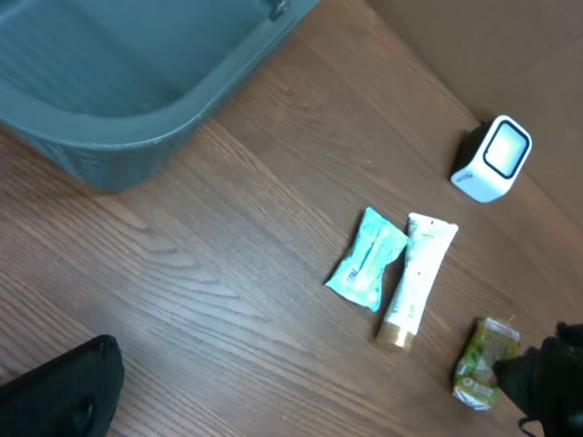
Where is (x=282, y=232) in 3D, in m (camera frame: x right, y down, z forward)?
(-0.011, 0.018, 0.526)

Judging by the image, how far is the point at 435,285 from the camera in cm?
60.1

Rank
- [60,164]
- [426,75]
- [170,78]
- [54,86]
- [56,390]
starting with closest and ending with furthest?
[56,390]
[60,164]
[54,86]
[170,78]
[426,75]

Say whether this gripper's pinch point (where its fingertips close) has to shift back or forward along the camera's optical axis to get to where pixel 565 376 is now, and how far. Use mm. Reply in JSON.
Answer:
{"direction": "back", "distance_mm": 27}

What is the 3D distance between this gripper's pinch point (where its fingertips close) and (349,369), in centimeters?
46.3

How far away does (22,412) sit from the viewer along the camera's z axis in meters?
0.07

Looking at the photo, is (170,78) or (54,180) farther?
(170,78)

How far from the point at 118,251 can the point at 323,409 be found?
1.028 feet

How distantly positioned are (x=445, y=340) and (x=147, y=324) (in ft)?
1.39

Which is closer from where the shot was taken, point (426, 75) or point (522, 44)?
point (522, 44)

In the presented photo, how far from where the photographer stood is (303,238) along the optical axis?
53.5cm

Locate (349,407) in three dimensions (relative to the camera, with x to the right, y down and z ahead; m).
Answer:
(0.076, 0.248, 0.510)

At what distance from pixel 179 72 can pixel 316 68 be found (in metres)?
0.20

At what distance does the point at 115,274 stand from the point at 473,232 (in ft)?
1.79

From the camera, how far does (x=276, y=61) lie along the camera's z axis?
576mm

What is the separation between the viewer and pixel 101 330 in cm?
43.2

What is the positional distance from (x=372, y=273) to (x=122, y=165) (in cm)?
33.2

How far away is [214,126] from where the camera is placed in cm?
52.1

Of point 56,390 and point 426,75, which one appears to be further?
point 426,75

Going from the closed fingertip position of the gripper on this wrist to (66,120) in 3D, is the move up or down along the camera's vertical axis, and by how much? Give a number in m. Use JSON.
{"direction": "up", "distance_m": 0.099}

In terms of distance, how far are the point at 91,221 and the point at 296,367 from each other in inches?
11.59

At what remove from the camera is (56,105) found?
1.508 ft

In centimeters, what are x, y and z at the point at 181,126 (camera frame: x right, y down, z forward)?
(-8.1, -6.8, 30.0)

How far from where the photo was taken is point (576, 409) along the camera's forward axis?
65 mm

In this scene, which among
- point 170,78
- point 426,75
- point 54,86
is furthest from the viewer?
point 426,75

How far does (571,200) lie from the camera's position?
0.73 m

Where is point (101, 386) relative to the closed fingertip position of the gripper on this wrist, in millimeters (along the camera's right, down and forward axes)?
(-47, 2, -8)
